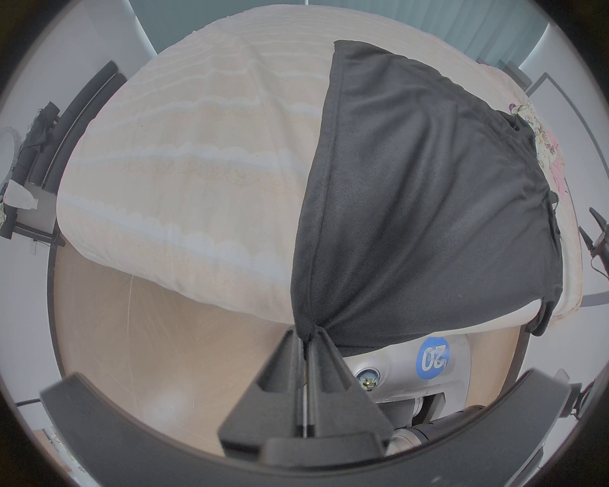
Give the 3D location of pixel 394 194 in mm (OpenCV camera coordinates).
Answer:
(68, -37, 110)

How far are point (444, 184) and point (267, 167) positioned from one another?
0.15m

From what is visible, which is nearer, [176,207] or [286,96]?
[176,207]

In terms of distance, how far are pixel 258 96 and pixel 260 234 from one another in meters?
0.15

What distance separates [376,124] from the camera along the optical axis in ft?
0.42

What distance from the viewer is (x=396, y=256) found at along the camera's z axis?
105 millimetres

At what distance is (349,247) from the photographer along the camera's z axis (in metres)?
0.10

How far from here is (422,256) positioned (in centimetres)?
10.7

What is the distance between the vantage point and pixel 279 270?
10.6 cm

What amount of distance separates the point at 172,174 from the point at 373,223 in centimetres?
17.6

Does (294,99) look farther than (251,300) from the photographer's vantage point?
Yes

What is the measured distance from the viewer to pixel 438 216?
111 mm

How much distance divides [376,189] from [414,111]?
14.6 cm

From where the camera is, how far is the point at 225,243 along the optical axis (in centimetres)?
10.9

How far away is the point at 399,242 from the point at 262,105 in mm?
178

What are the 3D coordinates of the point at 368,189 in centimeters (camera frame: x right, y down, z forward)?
(4.6, -3.8, 10.9)

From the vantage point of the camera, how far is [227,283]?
0.11m

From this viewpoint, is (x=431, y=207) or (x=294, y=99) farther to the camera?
(x=294, y=99)

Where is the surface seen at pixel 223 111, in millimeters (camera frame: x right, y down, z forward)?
(-84, -138, 133)

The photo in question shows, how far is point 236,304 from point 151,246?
0.09 m

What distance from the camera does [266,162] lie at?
0.12m
